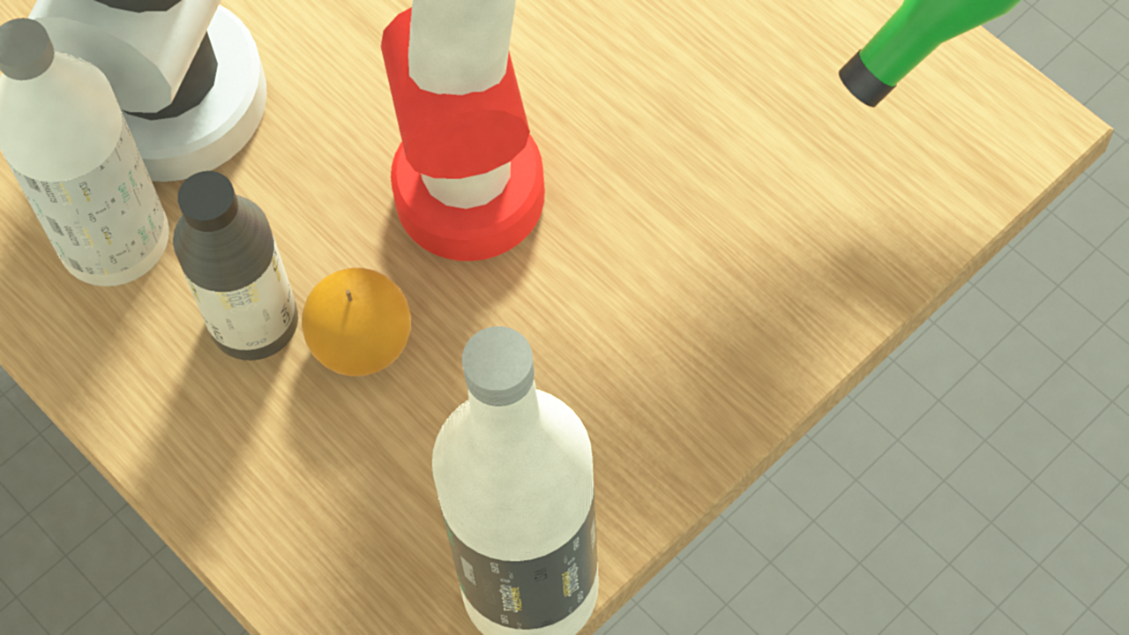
range to the bottle @ (77, 160): 110.6 centimetres
depth of pixel (204, 154): 124.3 centimetres
pixel (553, 407)/pixel (914, 33) closer to camera: pixel (553, 407)
depth at pixel (480, 620): 110.8 centimetres
sensor-to-pixel (121, 107) distance: 120.3 centimetres
est. distance pixel (914, 33) to the bottle @ (77, 160): 46.6 centimetres
